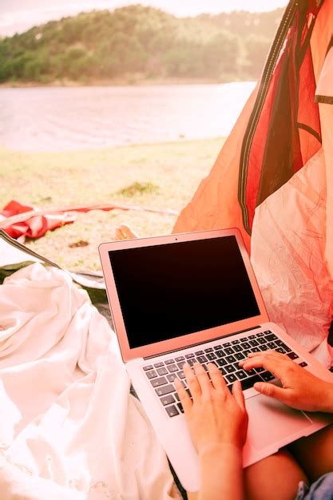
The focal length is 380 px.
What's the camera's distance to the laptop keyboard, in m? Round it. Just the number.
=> 0.69
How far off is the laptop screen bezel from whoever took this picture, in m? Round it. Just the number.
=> 0.74
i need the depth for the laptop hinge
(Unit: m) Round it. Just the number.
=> 0.74
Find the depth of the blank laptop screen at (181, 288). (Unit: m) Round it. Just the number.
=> 0.78
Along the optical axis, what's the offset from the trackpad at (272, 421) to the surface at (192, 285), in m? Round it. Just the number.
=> 0.20
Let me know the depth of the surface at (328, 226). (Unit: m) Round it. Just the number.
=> 0.88
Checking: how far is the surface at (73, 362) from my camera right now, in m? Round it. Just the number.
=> 0.80
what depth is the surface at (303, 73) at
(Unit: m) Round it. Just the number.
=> 0.89
